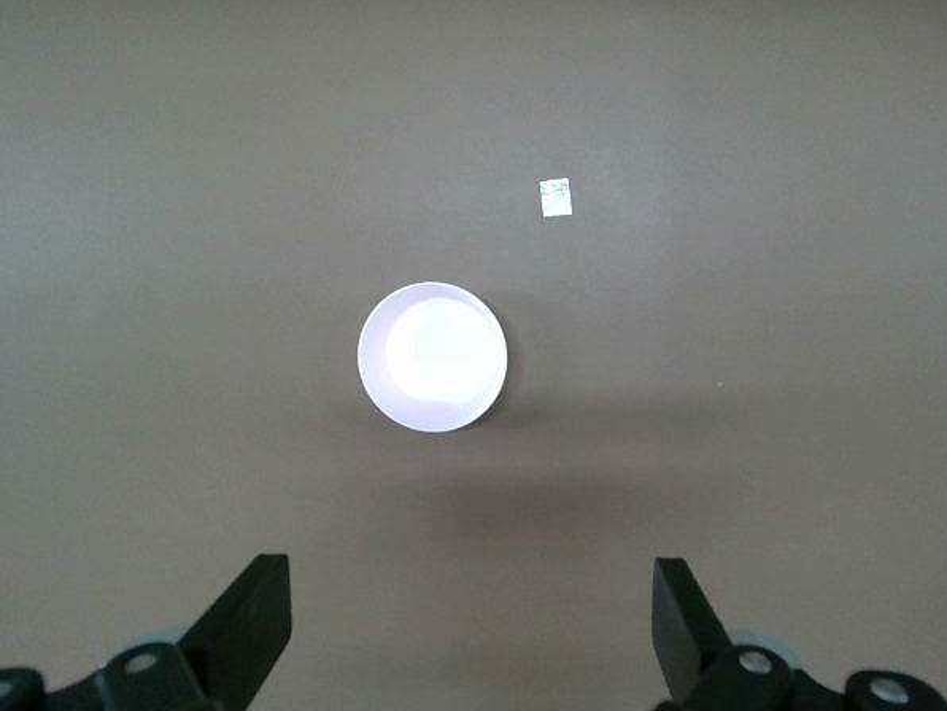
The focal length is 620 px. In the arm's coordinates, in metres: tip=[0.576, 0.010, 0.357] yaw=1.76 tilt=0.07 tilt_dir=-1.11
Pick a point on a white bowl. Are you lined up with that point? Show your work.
White bowl: pixel (432, 353)
Where the gripper would land: (530, 363)
Offset right in the image: about -0.084 m
Offset up in the image: about 0.009 m
Image right, in the arm's axes = (cos(yaw), sin(yaw)) = (cos(1.76), sin(1.76)) = (-0.188, 0.982)
Image up, in the arm's axes = (-sin(yaw), cos(yaw)) = (-0.982, -0.188)
Move = offset right * image right + offset up * image up = -0.084 * (-0.188, 0.982) + 0.009 * (-0.982, -0.188) = (0.007, -0.084) m
New position = tip + move = (0.576, 0.010) + (0.007, -0.084) = (0.583, -0.074) m
Distance to move = sqrt(0.007^2 + (-0.084)^2) = 0.084 m
Lined up (within 0.02 m)? 0.084 >= 0.02, so no
